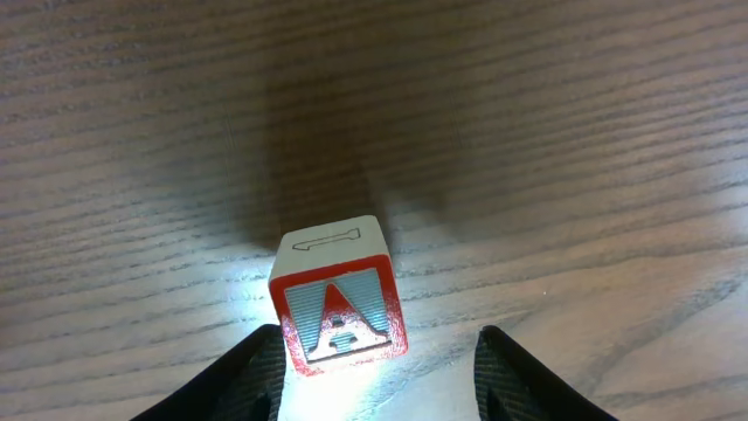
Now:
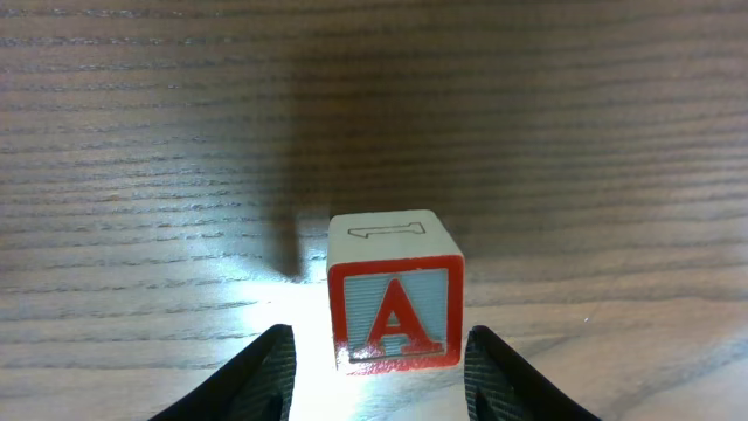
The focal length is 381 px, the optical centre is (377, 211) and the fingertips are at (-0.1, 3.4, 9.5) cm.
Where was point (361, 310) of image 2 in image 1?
[307, 315]
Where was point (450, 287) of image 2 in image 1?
[382, 284]
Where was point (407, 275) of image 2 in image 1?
[340, 279]
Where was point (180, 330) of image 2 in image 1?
[167, 357]
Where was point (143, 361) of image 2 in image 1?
[138, 391]
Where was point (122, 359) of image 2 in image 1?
[119, 391]
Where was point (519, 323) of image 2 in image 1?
[481, 305]
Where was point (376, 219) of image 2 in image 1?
[320, 231]
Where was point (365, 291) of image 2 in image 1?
[306, 299]
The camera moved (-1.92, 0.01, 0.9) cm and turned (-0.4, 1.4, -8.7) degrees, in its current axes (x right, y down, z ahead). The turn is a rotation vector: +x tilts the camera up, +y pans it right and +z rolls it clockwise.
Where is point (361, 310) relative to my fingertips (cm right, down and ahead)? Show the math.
In image 1: (307, 315)
Lens distortion: small
With the camera's turn undone = (307, 315) rotated by (0.4, -1.4, 8.7) degrees = (283, 300)
Parallax in x = 283 - 361 = -78 px
Pixels from centre = 283 - 377 = -94 px
Depth = (focal length × move right - pixels from centre × move ahead) / parallax = (381 × (-1.92) - (-94) × 0.9) / (-78) = (-731.52 - (-84.6)) / (-78) = -646.92 / (-78) = 8.3 cm
Right of the camera = (x - centre x) × depth / focal length = (361 - 377) × 8.3 / 381 = -0.3 cm
Down from the camera = (y - centre y) × depth / focal length = (310 - 211) × 8.3 / 381 = 2.2 cm
Offset = (right, down, depth) - fingertips = (-0.3, 2.2, 8.3) - (-0.1, 3.4, 9.5) = (-0.2, -1.2, -1.2) cm
Between the fingers? maybe
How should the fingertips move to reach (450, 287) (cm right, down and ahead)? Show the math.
In image 1: (382, 284)
Lens distortion: small
With the camera's turn undone = (382, 284) rotated by (0.4, -1.4, 8.7) degrees = (362, 280)
Parallax in x = 362 - 450 = -88 px
Pixels from centre = 362 - 377 = -15 px
Depth = (focal length × move right - pixels from centre × move ahead) / parallax = (381 × (-1.92) - (-15) × 0.9) / (-88) = (-731.52 - (-13.5)) / (-88) = -718.02 / (-88) = 8.2 cm
Right of the camera = (x - centre x) × depth / focal length = (450 - 377) × 8.2 / 381 = 1.6 cm
Down from the camera = (y - centre y) × depth / focal length = (287 - 211) × 8.2 / 381 = 1.6 cm
Offset = (right, down, depth) - fingertips = (1.6, 1.6, 8.2) - (-0.1, 3.4, 9.5) = (1.7, -1.8, -1.3) cm
Between the fingers? no
